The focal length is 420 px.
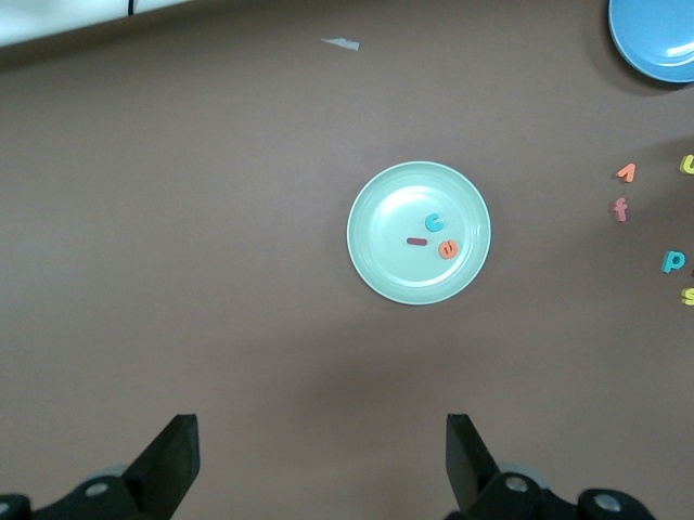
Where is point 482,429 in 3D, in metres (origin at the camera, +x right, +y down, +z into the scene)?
(0.196, 0.245, 0.622)

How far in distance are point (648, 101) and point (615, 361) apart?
0.37 m

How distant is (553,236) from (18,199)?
77.6cm

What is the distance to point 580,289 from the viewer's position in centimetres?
60.3

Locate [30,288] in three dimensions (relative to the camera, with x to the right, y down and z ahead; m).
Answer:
(-0.475, 0.036, 0.619)

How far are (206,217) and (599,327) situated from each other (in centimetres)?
59.1

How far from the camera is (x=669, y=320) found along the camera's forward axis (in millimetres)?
604

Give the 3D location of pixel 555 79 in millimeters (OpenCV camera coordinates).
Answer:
(285, -258, 579)

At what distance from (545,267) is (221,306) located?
0.47 m

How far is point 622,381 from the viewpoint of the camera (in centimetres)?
61.2

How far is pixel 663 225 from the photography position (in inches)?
23.31

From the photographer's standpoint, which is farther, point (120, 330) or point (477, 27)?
point (120, 330)

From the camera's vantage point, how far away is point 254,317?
2.019 feet

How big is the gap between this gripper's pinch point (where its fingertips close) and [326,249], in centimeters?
44.9

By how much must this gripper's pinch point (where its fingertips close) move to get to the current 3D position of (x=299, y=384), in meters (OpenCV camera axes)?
(-0.064, 0.115, 0.458)

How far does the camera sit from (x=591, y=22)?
57.1 centimetres

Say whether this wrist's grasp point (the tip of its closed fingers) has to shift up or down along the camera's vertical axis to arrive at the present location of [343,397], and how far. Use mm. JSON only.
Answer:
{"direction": "down", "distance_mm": 134}

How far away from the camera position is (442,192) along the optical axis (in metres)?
0.58

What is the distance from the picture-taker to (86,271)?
615 millimetres

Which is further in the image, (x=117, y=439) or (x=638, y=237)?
(x=117, y=439)

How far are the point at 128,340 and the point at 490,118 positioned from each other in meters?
0.62

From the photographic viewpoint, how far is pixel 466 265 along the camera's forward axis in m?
0.59

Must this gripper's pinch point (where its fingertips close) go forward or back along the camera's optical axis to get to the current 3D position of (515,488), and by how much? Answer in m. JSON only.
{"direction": "back", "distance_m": 0.063}

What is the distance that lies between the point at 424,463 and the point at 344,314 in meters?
0.26
